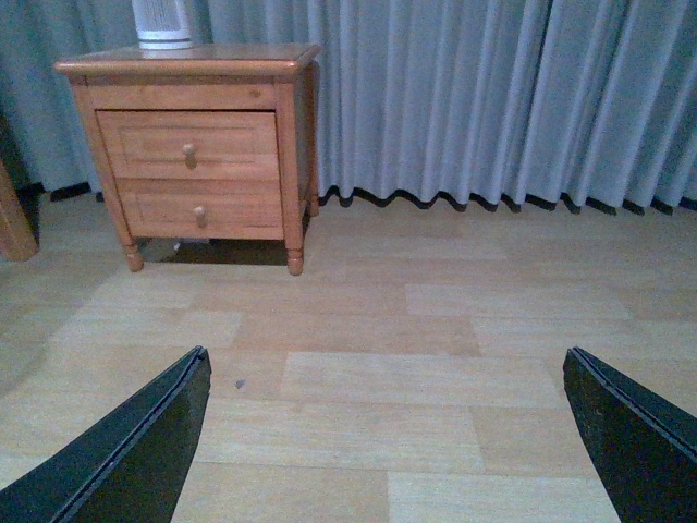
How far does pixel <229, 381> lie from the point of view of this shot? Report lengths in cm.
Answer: 80.0 cm
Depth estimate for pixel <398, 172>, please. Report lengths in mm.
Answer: 1297 mm
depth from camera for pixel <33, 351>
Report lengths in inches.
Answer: 33.5 in
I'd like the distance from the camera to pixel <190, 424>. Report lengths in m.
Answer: 0.090 m
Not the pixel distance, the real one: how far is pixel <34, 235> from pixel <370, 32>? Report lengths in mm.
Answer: 1119 mm
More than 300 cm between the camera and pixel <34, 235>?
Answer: no
